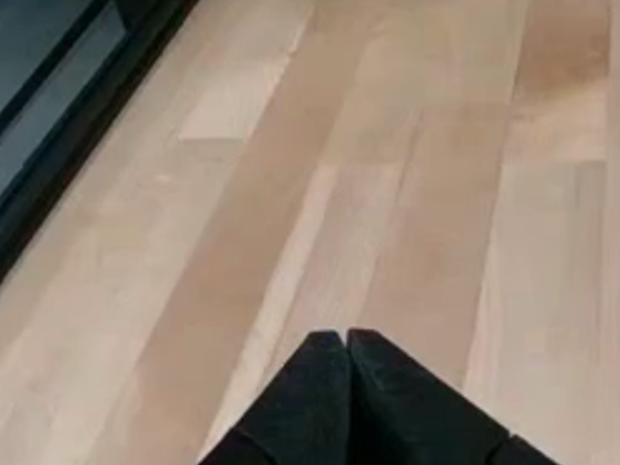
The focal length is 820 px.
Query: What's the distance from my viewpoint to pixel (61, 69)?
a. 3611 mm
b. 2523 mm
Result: b.
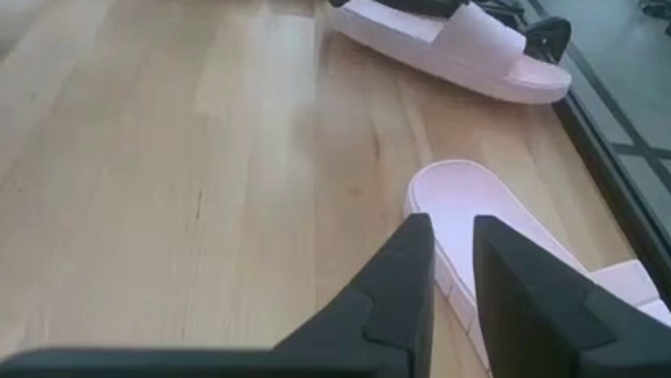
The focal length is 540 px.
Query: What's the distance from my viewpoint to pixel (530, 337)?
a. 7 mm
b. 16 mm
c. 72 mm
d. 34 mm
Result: c.
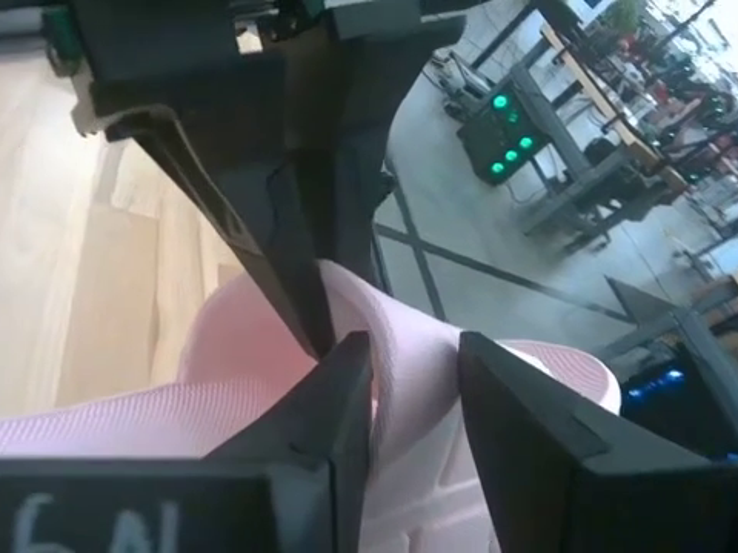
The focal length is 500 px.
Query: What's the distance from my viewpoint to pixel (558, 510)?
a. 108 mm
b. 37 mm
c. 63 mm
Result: c.
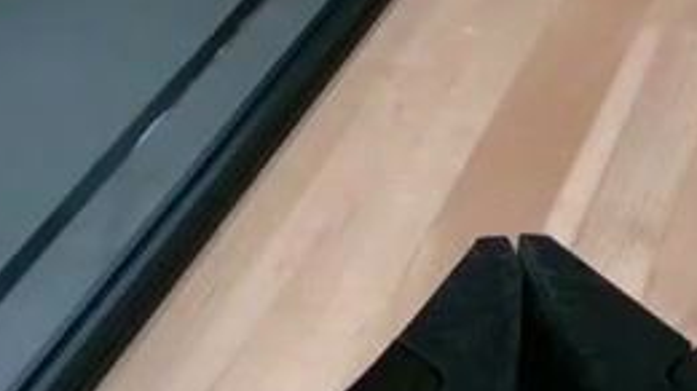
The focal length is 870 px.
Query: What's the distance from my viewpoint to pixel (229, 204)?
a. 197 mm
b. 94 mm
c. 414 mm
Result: c.
